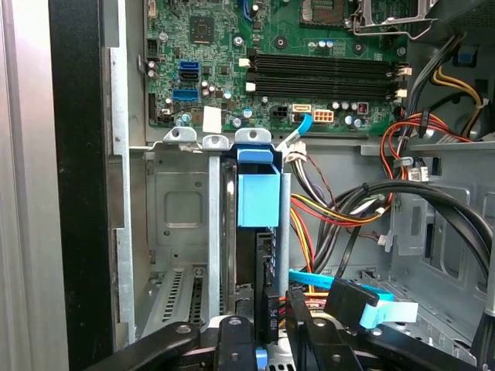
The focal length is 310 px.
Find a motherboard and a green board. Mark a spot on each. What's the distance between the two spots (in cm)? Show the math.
Motherboard: at (271, 62), depth ≈ 27.7 cm
Green board: at (277, 17), depth ≈ 27.9 cm
Difference across the image ≈ 4.3 cm
Depth difference = 27.9 - 27.7 = 0.2 cm
Distance = √(difference across the image² + depth difference²) = √(4.3² + 0.2²) = 4.3 cm
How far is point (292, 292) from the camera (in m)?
0.14
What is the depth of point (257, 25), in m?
0.28
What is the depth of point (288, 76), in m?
0.28
